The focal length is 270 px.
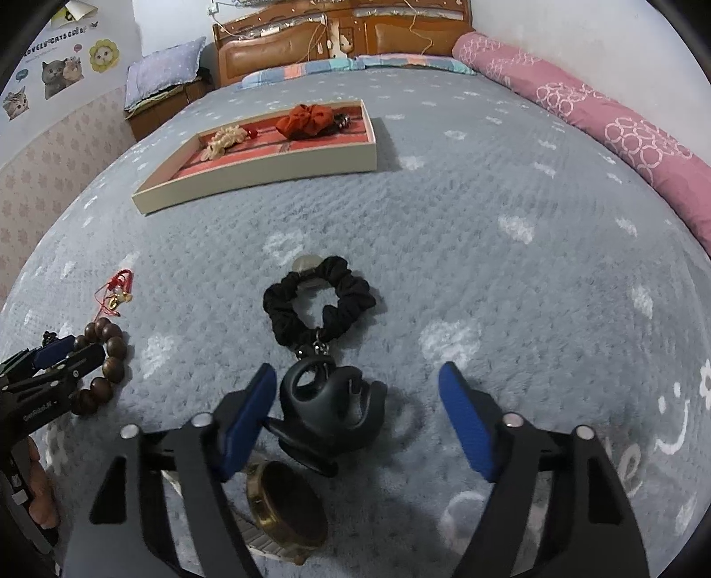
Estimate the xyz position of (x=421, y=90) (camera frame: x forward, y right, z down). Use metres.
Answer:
(0.610, 0.183, -0.570)

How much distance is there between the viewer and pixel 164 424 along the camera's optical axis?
12.0cm

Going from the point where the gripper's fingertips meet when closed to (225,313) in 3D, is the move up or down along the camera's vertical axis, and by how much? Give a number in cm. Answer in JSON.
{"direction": "up", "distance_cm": 2.1}

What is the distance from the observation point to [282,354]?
0.152 metres

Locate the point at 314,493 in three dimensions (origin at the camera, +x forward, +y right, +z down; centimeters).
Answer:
(10.0, -1.9, 9.3)

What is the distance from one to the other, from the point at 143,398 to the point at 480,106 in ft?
2.483

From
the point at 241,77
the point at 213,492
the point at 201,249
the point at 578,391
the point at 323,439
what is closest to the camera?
the point at 213,492

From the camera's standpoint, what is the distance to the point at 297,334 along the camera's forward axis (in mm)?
148

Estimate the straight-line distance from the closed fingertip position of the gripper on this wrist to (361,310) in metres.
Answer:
0.040

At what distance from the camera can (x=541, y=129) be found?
400 mm

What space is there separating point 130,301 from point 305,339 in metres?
0.189

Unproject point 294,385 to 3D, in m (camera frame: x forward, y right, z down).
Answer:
(0.106, -0.025, 0.038)

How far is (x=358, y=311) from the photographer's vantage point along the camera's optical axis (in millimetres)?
156

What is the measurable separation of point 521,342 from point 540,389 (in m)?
0.031

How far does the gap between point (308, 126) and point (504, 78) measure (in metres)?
1.061

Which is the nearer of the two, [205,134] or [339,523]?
[339,523]

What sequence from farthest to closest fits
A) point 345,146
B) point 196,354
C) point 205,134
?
1. point 205,134
2. point 345,146
3. point 196,354

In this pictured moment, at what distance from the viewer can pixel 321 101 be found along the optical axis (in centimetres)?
56.5

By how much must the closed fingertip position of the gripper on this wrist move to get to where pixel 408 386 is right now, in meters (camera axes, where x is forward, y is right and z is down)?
(0.003, 0.025, 0.012)

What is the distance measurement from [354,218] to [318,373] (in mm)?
149

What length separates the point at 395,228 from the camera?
0.215 m

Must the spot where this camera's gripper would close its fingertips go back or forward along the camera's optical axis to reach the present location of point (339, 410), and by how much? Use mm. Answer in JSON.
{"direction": "back", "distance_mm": 32}

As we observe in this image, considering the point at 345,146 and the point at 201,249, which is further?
the point at 345,146

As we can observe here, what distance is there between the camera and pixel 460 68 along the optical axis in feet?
3.314

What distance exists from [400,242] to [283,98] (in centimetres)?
76.6

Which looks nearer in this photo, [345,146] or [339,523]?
[339,523]

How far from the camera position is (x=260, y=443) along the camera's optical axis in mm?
117
